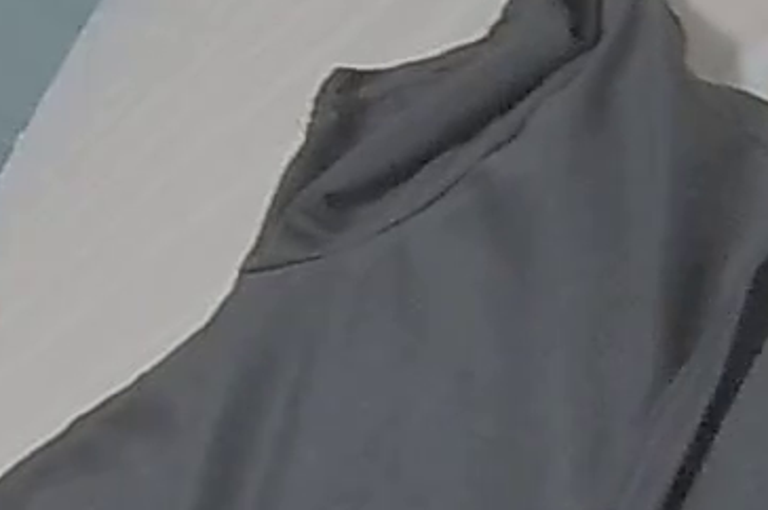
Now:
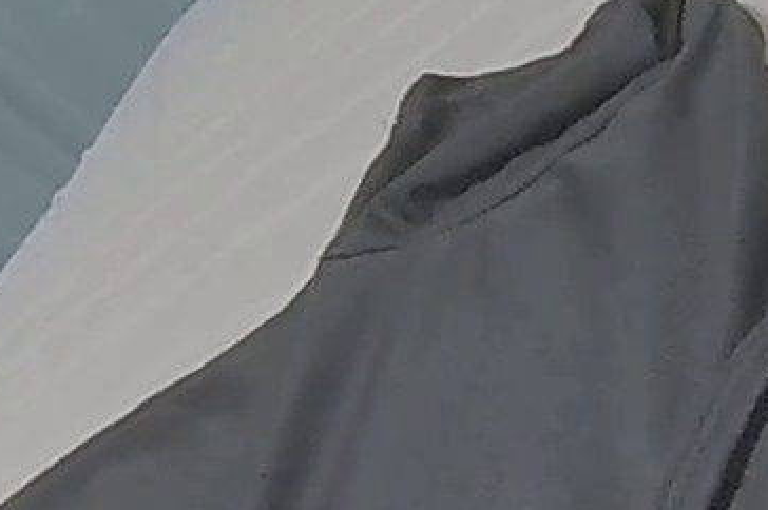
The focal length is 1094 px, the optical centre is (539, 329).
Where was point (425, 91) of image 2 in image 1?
[339, 86]
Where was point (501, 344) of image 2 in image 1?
[421, 374]
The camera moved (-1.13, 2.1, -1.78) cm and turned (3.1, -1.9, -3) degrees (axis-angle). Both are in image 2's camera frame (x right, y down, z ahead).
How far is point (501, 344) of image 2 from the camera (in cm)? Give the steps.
Same point in image 1: (421, 374)
Lens distortion: small
With the camera's turn undone = (421, 374) rotated by (-3.1, 1.9, 3) degrees = (453, 428)
Parallax in y = 428 − 344 = 84 px
Pixels from centre = 428 − 329 = 99 px
Depth = (focal length × move down − pixels from centre × move ahead) / parallax = (1094 × 2.1 − 99 × (-1.78)) / 84 = (2297.4 − (-176.22)) / 84 = 2473.62 / 84 = 29.4 cm
